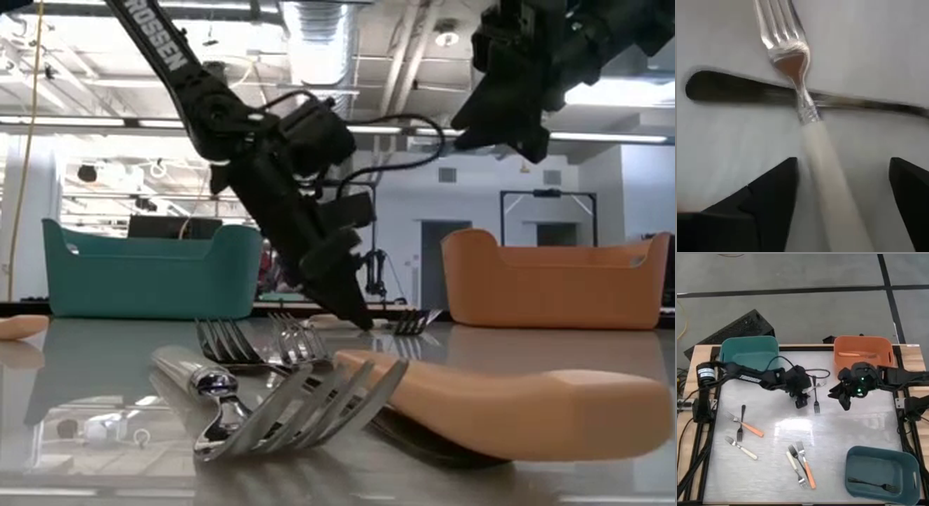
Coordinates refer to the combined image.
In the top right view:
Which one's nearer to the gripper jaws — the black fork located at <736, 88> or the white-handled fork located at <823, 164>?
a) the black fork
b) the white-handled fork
b
